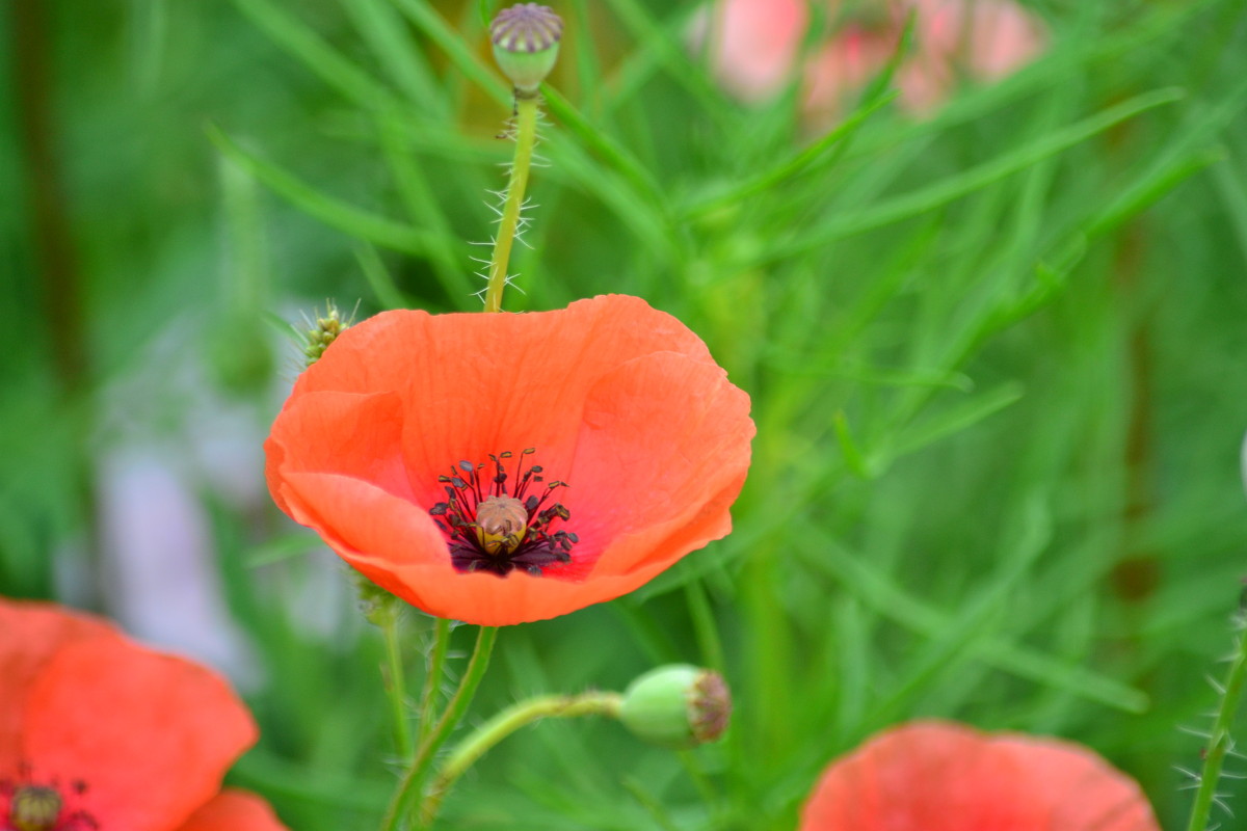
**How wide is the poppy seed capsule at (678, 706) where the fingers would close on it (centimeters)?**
1.2 cm.

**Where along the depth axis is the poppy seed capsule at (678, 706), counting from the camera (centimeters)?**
28.0 cm.

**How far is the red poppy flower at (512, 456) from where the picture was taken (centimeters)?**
28.7 cm.

